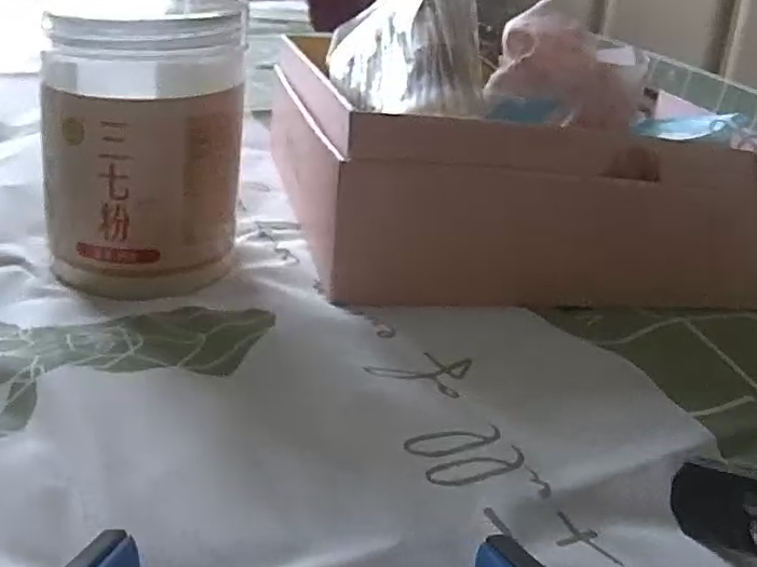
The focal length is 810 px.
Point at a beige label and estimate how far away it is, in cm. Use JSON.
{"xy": [145, 139], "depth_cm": 24.9}
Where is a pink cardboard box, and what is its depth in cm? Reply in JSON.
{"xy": [519, 232], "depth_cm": 26.8}
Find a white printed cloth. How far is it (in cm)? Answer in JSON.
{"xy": [194, 491], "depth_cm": 18.1}
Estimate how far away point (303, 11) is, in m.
1.12
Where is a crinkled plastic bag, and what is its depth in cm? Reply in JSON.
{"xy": [416, 42], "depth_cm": 27.8}
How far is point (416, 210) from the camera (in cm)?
26.0
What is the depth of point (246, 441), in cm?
19.7
